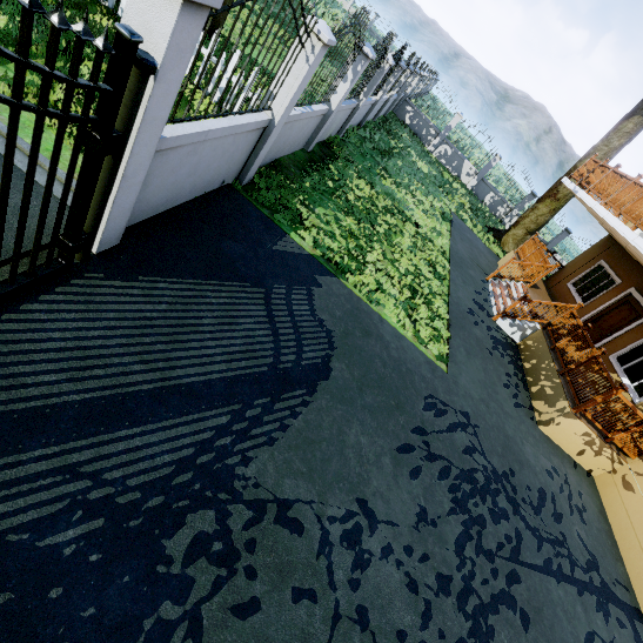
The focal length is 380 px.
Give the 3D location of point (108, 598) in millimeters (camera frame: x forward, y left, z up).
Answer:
(2368, 1358, -1781)

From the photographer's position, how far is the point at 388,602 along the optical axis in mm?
3454

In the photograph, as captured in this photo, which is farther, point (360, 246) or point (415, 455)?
point (360, 246)

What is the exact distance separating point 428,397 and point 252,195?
4.60 meters

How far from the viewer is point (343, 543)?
357 cm

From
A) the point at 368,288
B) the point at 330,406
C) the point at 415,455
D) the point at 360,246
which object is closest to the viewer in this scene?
the point at 330,406

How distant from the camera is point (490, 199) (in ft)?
76.4

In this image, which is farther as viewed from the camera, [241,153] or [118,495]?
[241,153]

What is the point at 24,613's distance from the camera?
2133mm

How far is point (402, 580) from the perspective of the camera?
12.1 feet

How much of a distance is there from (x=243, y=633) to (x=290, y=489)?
1.18 meters

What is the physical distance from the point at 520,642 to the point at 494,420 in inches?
145

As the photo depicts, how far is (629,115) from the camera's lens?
14995mm

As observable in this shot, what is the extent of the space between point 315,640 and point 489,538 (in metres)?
3.11

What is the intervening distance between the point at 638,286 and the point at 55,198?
14.6 metres

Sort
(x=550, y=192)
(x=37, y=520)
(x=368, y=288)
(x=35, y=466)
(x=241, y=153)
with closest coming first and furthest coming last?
1. (x=37, y=520)
2. (x=35, y=466)
3. (x=241, y=153)
4. (x=368, y=288)
5. (x=550, y=192)

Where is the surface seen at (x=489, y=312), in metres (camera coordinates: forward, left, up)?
(11.20, -5.11, 0.26)

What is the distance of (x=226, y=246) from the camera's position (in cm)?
538

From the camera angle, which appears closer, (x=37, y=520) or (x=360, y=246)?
(x=37, y=520)

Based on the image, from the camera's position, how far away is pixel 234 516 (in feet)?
10.3

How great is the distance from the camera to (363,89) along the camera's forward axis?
36.4 ft

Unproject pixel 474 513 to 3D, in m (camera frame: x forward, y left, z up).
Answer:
(5.03, -2.15, -2.69)

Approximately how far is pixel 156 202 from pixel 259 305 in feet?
5.57
